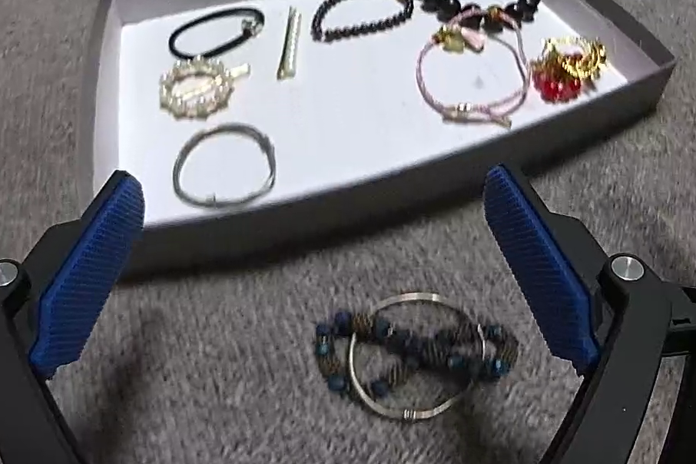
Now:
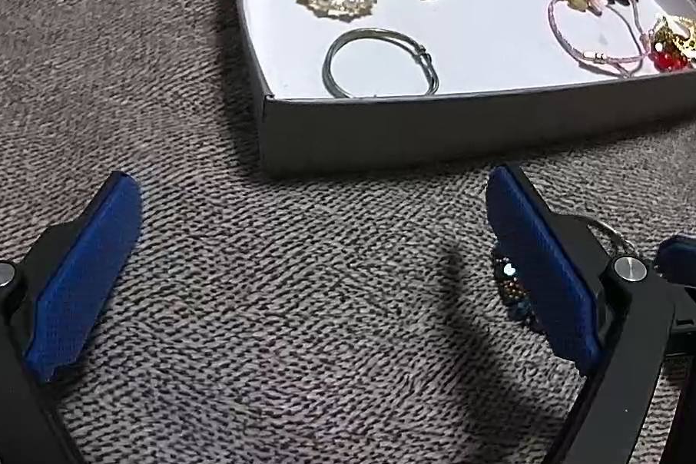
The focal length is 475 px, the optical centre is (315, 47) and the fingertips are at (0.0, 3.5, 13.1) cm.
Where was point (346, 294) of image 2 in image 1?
[170, 376]
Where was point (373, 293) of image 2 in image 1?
[192, 375]
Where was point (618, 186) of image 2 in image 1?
[466, 250]
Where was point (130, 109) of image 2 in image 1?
[25, 229]
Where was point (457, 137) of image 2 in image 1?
[281, 232]
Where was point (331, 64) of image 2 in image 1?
[180, 170]
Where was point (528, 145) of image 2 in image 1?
[360, 225]
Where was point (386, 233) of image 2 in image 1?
[205, 326]
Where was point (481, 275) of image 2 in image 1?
[297, 355]
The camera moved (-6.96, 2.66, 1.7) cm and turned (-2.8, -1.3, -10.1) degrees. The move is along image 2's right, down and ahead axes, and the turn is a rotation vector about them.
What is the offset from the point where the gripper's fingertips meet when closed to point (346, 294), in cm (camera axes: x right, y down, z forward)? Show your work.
Same point in image 1: (170, 376)
Lens distortion: too large to triangulate
Depth by eye: about 11.3 cm
Right of the camera: about 0.8 cm
Down from the camera: about 6.5 cm
From the fingertips = (right, down, depth) - fingertips = (0.8, 6.5, 11.3) - (0.0, 3.5, 13.1) = (0.8, 3.0, -1.8) cm
If I closed now, would that point be between the fingertips? no
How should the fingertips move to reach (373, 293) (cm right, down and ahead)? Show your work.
Same point in image 1: (192, 375)
Lens distortion: too large to triangulate
Depth by eye: about 11.4 cm
Right of the camera: about 1.5 cm
Down from the camera: about 6.6 cm
From the fingertips = (right, down, depth) - fingertips = (1.5, 6.6, 11.4) - (0.0, 3.5, 13.1) = (1.5, 3.1, -1.7) cm
If I closed now, would that point be between the fingertips? no
